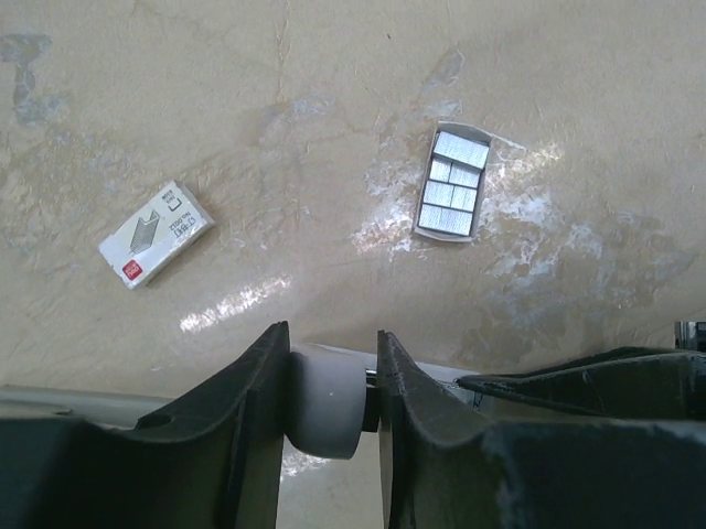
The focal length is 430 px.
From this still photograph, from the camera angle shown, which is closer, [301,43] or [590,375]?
[590,375]

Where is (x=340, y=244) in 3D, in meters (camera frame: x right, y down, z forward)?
(-0.011, -0.013, 0.231)

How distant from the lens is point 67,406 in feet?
0.76

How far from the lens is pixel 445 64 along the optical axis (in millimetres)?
232

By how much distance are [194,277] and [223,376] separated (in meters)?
0.15

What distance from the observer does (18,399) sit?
0.23 metres

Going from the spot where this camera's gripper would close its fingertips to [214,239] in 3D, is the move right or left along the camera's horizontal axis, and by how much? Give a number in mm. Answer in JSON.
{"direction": "left", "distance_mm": 71}

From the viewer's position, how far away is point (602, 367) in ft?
0.45

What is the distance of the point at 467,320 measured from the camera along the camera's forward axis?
225mm

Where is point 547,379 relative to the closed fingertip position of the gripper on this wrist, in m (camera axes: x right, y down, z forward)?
(0.077, 0.017, 0.009)

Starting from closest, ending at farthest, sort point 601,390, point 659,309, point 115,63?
point 601,390, point 659,309, point 115,63

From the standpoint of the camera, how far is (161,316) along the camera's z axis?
9.24 inches

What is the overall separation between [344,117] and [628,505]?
0.23 meters

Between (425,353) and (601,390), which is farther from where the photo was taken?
(425,353)

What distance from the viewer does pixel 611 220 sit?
0.22m

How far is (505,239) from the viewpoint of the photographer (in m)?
0.23

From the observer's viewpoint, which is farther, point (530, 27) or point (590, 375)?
point (530, 27)

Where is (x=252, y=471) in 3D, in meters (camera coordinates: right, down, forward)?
(-0.019, 0.036, 0.075)

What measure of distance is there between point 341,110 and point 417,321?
121 mm

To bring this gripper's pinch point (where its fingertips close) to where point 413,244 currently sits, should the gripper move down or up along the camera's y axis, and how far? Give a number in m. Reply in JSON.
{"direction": "up", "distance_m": 0.037}

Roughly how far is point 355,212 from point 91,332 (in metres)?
0.16

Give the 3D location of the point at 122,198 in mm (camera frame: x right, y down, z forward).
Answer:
(-133, -39, 239)

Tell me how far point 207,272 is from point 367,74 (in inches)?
5.49

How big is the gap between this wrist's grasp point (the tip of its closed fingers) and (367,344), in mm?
82

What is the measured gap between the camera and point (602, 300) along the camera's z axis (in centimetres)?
22.1

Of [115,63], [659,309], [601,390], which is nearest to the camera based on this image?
[601,390]

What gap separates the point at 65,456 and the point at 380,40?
0.25 metres
